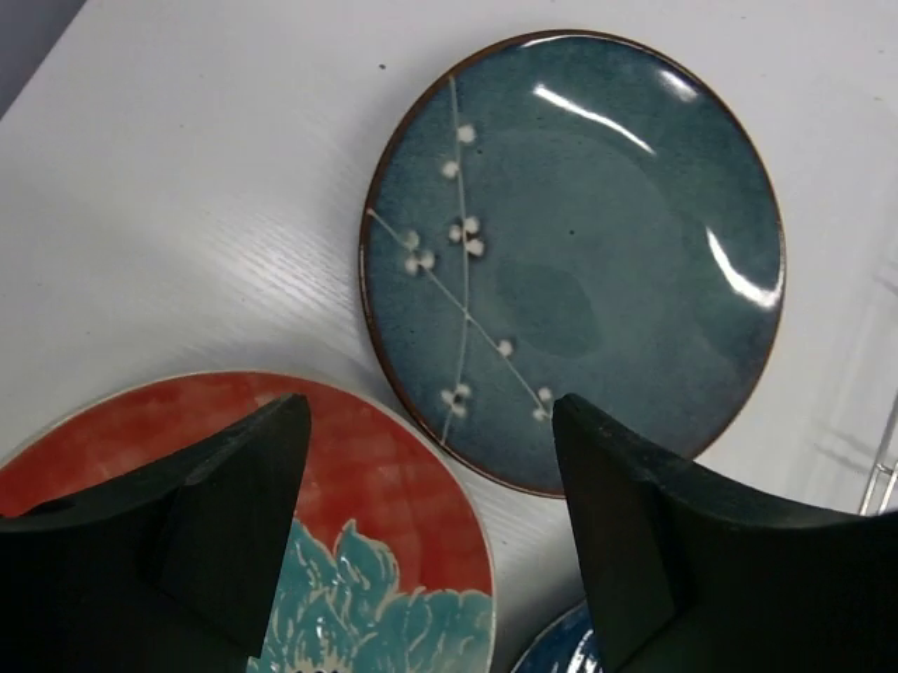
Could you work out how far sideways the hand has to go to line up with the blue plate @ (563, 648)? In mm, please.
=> Close to 56 mm right.
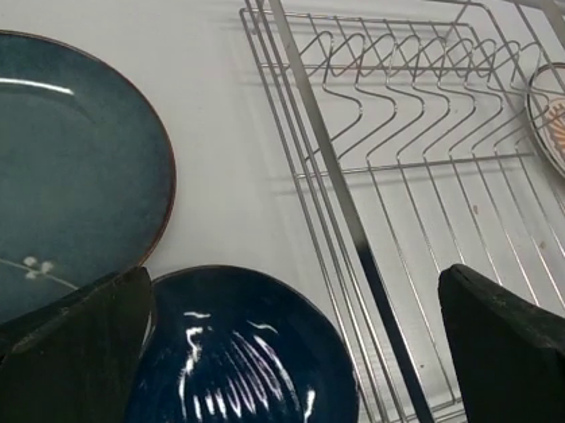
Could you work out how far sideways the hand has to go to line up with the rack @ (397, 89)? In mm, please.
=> Close to 90 mm right.
